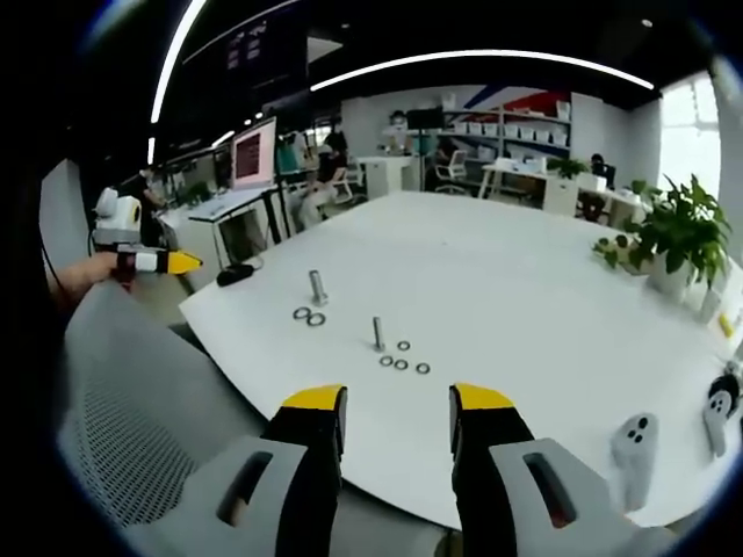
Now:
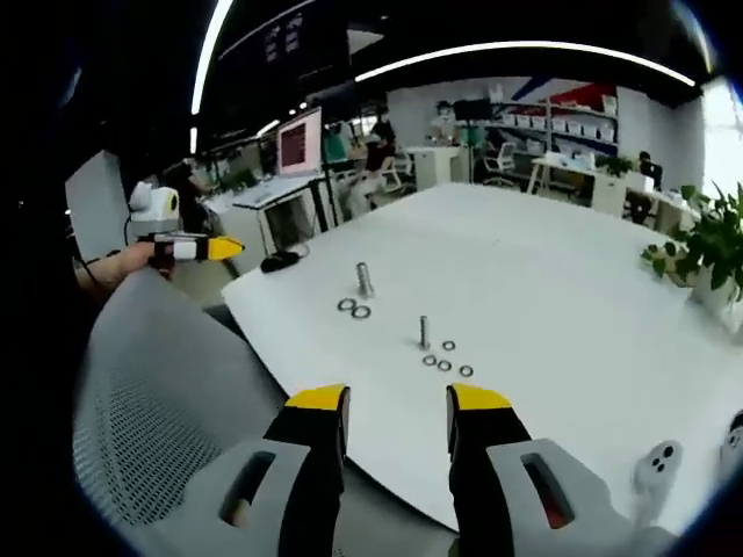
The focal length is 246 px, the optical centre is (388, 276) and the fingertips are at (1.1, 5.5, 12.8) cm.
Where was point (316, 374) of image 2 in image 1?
[278, 382]
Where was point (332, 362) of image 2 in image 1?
[292, 370]
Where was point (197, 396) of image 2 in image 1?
[166, 410]
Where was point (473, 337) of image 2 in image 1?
[427, 335]
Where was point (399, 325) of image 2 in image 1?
[354, 329]
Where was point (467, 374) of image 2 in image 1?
[424, 371]
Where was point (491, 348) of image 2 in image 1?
[446, 345]
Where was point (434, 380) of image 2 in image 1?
[394, 379]
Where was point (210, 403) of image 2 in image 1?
[179, 417]
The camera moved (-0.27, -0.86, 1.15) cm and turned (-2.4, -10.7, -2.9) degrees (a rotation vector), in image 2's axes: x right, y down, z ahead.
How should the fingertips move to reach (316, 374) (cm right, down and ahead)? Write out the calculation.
Same point in image 1: (278, 382)
Lens distortion: too large to triangulate
Depth ~ 32.0 cm
Right of the camera ~ -10.4 cm
Down from the camera ~ 14.0 cm
Offset = (right, down, depth) - fingertips = (-10.4, 14.0, 32.0) - (1.1, 5.5, 12.8) = (-11.5, 8.5, 19.2) cm
Between the fingers? no
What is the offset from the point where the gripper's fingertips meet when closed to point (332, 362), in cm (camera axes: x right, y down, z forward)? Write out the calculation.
Same point in image 1: (292, 370)
Lens distortion: too large to triangulate
Depth ~ 33.8 cm
Right of the camera ~ -8.3 cm
Down from the camera ~ 12.6 cm
Offset = (right, down, depth) - fingertips = (-8.3, 12.6, 33.8) - (1.1, 5.5, 12.8) = (-9.4, 7.1, 21.0) cm
Between the fingers? no
